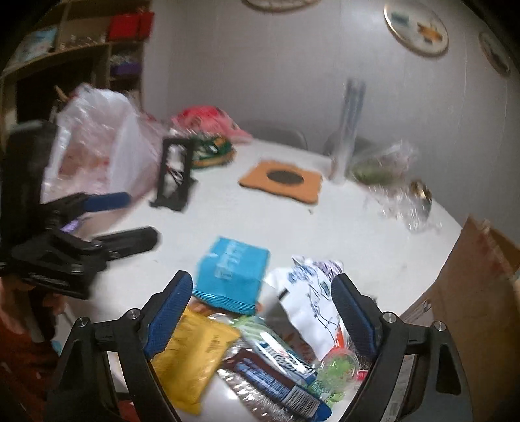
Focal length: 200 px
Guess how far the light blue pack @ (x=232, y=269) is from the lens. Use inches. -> 7.9 in
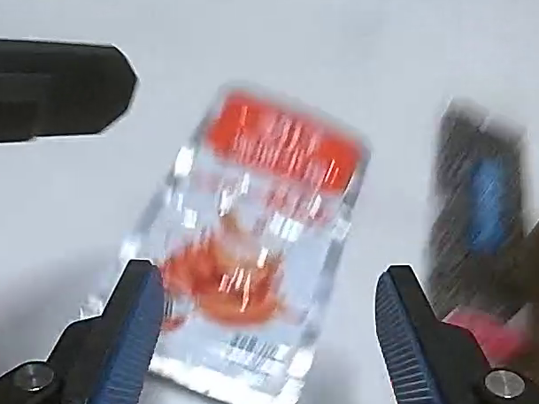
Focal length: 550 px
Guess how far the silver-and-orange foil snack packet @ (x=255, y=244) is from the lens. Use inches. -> 7.2 in
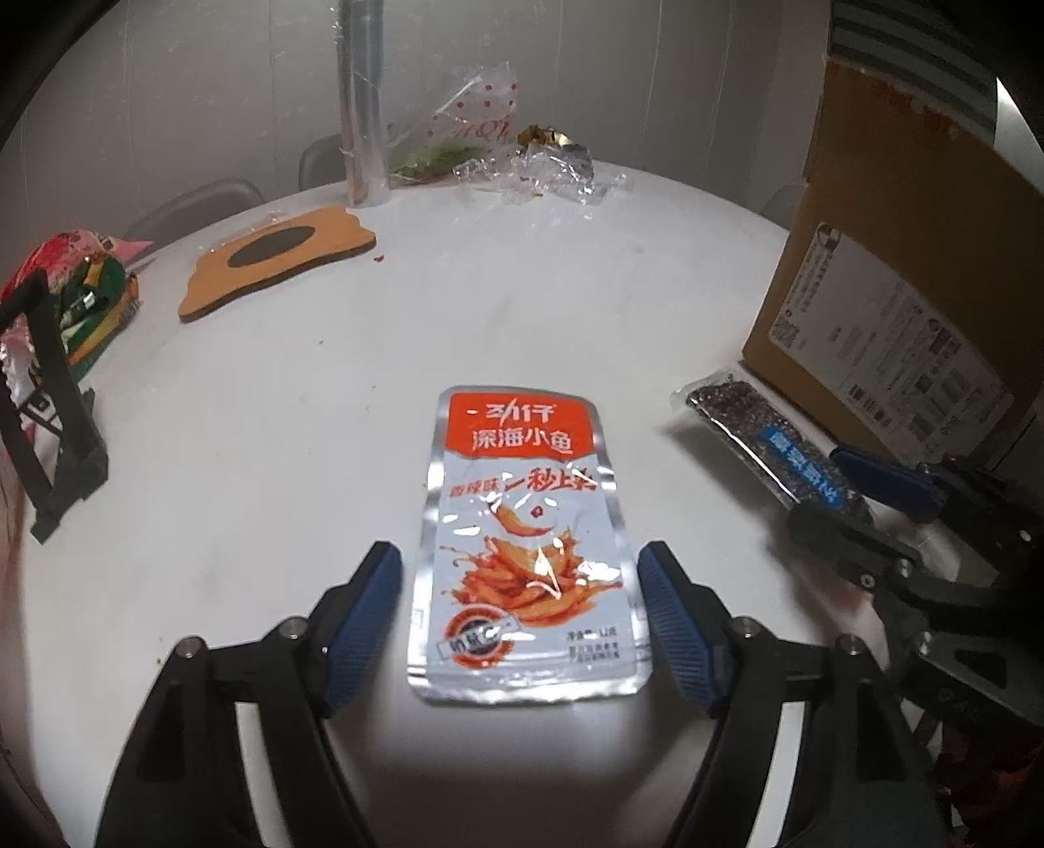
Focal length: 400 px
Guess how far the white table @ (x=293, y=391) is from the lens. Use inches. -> 7.0 in
